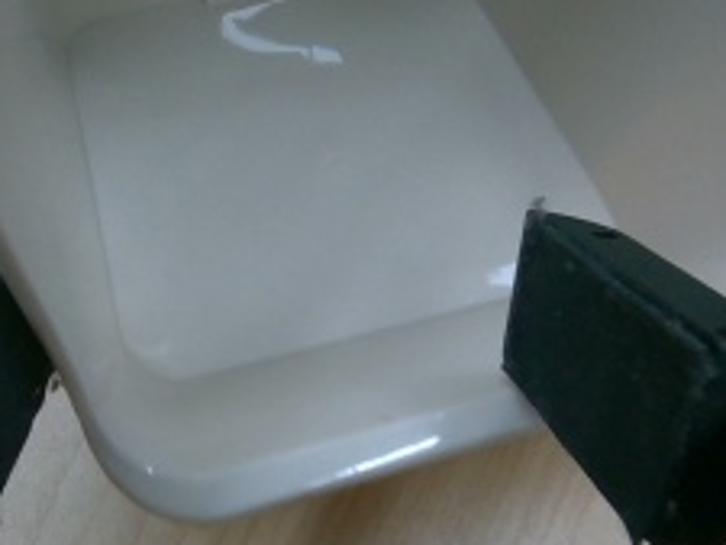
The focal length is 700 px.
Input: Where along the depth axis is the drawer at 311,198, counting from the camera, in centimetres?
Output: I'd estimate 19.0 centimetres.
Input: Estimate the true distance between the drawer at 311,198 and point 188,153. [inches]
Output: ~1.5 inches
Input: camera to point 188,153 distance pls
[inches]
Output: Estimated at 7.5 inches.
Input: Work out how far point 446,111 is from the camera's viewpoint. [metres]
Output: Approximately 0.212 metres.
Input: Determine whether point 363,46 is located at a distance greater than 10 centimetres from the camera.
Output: yep
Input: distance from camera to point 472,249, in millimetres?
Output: Depth: 190 millimetres.
